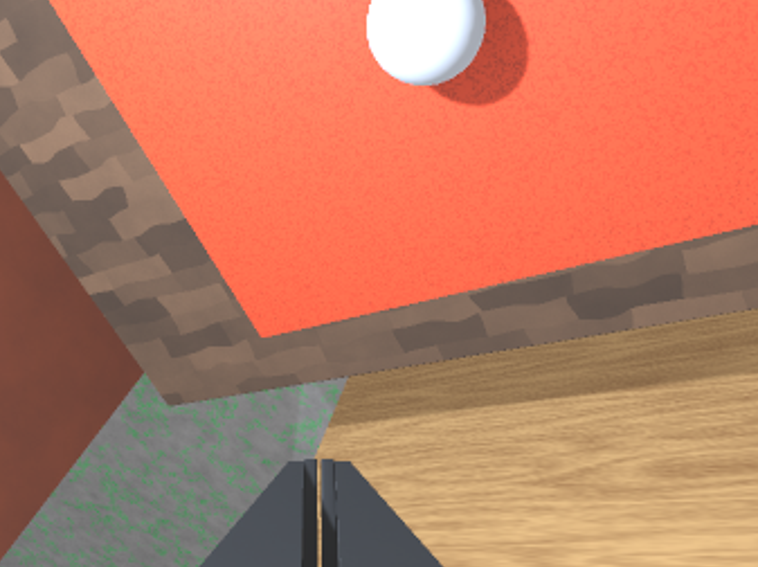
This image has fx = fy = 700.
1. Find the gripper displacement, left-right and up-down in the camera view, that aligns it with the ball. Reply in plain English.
5.8 cm to the right and 5.8 cm up should do it.
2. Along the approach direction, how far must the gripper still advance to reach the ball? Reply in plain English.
Looks like 28.7 cm.
